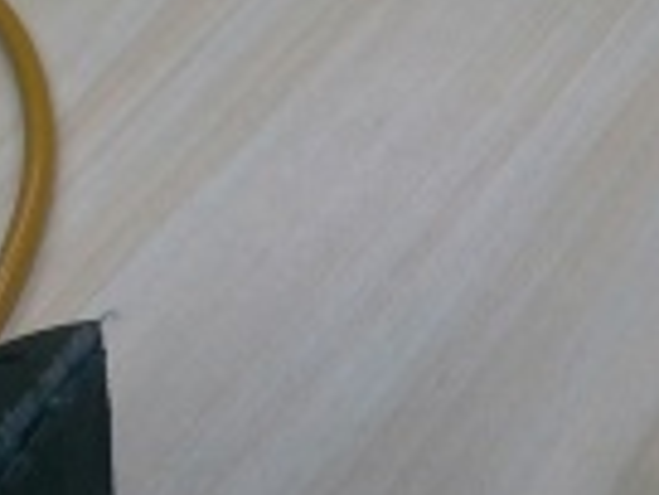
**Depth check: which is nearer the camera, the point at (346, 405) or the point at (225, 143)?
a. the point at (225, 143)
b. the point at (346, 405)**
b.

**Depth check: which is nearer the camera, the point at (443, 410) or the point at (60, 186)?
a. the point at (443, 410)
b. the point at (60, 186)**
a.

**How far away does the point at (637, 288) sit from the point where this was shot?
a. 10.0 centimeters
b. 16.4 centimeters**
b.

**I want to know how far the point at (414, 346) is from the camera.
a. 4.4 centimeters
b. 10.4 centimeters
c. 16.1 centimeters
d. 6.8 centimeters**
c.

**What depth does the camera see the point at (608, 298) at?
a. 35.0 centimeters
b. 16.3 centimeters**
b.

